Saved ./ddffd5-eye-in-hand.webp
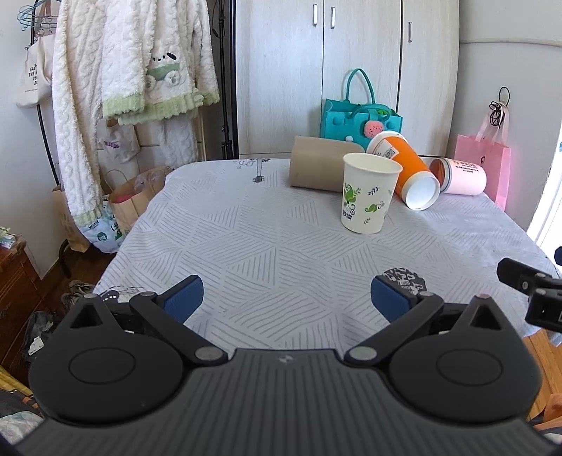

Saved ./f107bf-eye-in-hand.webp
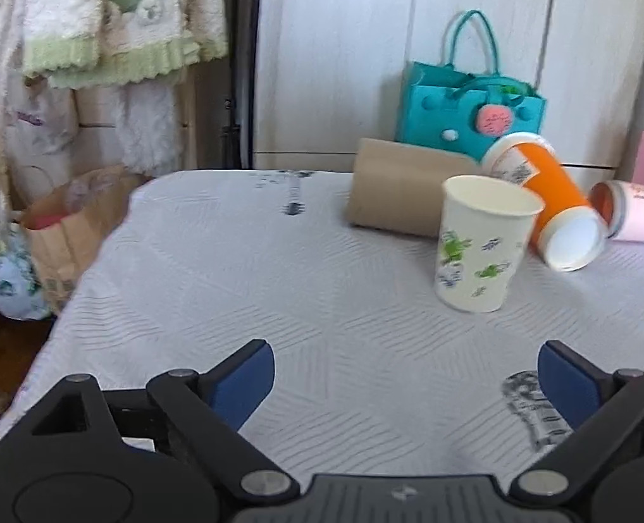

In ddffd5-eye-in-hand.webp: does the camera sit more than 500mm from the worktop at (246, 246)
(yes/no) No
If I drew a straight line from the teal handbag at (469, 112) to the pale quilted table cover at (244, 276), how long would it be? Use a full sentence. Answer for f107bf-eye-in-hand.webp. The distance from the teal handbag at (469, 112) to the pale quilted table cover at (244, 276) is 691mm.
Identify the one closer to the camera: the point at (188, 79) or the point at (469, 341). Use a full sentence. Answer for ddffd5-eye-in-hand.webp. Weighing the point at (188, 79) against the point at (469, 341) for camera distance, the nearer is the point at (469, 341).
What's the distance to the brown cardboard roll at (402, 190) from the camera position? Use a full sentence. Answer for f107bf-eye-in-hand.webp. The picture puts the brown cardboard roll at (402, 190) at a depth of 366mm.
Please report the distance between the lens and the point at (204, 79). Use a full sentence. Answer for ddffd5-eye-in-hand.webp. The point at (204, 79) has a depth from the camera of 829mm.
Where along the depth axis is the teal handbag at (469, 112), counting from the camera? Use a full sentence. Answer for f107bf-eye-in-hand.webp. The picture puts the teal handbag at (469, 112) at a depth of 858mm.
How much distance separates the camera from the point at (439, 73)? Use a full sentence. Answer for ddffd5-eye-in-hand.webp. The point at (439, 73) has a depth from the camera of 925mm.
